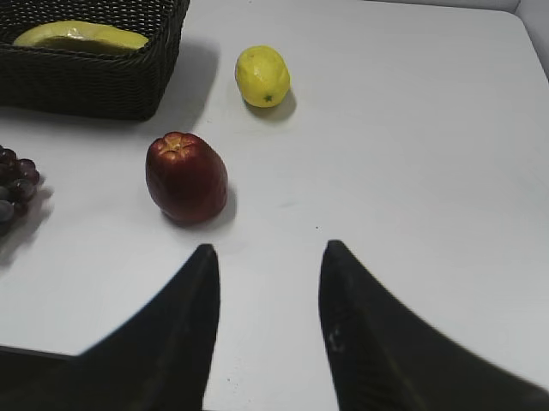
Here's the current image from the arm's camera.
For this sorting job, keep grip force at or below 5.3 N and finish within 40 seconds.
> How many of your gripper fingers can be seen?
Two gripper fingers can be seen.
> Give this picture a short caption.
Fruit and a black basket on a white table, seen past a robot's gripper.
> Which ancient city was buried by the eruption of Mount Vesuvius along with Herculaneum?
Pompeii was buried by that eruption in AD 79.
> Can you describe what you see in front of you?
A white tabletop holds a dark red apple-like fruit, a yellow fruit, a bunch of dark grapes and a black basket with a banana in it, with two dark gripper fingers in the foreground.
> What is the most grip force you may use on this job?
5.3 N
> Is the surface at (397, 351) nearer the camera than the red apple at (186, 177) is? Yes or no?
yes
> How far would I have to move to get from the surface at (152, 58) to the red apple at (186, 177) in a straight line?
12.8 centimeters
